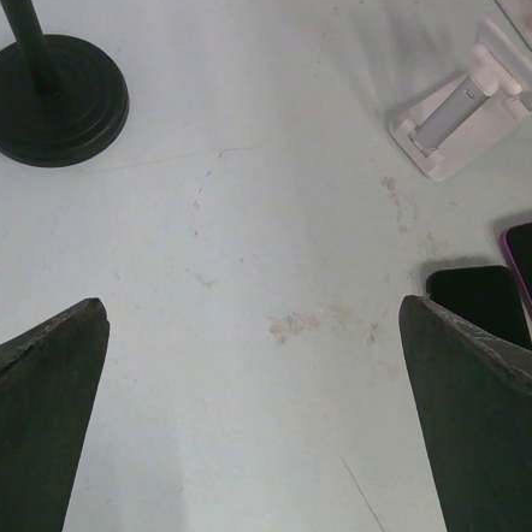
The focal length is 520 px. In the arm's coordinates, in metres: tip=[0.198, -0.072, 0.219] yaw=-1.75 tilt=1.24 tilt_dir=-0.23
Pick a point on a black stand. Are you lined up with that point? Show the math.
Black stand: pixel (52, 94)
Where the gripper would land if lowered straight down: (212, 380)
Error right in the picture ≈ -0.125 m
Error up in the picture ≈ 0.205 m
Picture right, in the arm's axes = (cos(yaw), sin(yaw)) = (cos(-1.75), sin(-1.75)) = (-0.178, -0.984)
Picture up, in the arm's axes = (-sin(yaw), cos(yaw)) = (0.984, -0.178)
Move = error right × picture right + error up × picture up = -0.125 × (-0.178, -0.984) + 0.205 × (0.984, -0.178) = (0.224, 0.087) m
Target = tip + move = (0.198, -0.072) + (0.224, 0.087) = (0.422, 0.015) m
Length of the move = √(0.224² + 0.087²) = 0.240 m
Lined up (within 0.02 m)? 0.240 ≥ 0.02, so no
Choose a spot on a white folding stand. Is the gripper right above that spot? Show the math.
White folding stand: pixel (445, 130)
Where the gripper would land if lowered straight down: (212, 380)
Error right in the picture ≈ 0.172 m
Error up in the picture ≈ 0.182 m
Picture right, in the arm's axes = (cos(yaw), sin(yaw)) = (cos(-1.75), sin(-1.75)) = (-0.178, -0.984)
Picture up, in the arm's axes = (-sin(yaw), cos(yaw)) = (0.984, -0.178)
Move = error right × picture right + error up × picture up = 0.172 × (-0.178, -0.984) + 0.182 × (0.984, -0.178) = (0.148, -0.202) m
Target = tip + move = (0.198, -0.072) + (0.148, -0.202) = (0.346, -0.274) m
Length of the move = √(0.148² + (-0.202)²) = 0.250 m
Lined up (within 0.02 m)? 0.250 ≥ 0.02, so no
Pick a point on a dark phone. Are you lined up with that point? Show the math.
Dark phone: pixel (474, 291)
Where the gripper would land if lowered straight down: (212, 380)
Error right in the picture ≈ 0.196 m
Error up in the picture ≈ 0.065 m
Picture right, in the arm's axes = (cos(yaw), sin(yaw)) = (cos(-1.75), sin(-1.75)) = (-0.178, -0.984)
Picture up, in the arm's axes = (-sin(yaw), cos(yaw)) = (0.984, -0.178)
Move = error right × picture right + error up × picture up = 0.196 × (-0.178, -0.984) + 0.065 × (0.984, -0.178) = (0.029, -0.204) m
Target = tip + move = (0.198, -0.072) + (0.029, -0.204) = (0.227, -0.276) m
Length of the move = √(0.029² + (-0.204)²) = 0.206 m
Lined up (within 0.02 m)? 0.206 ≥ 0.02, so no
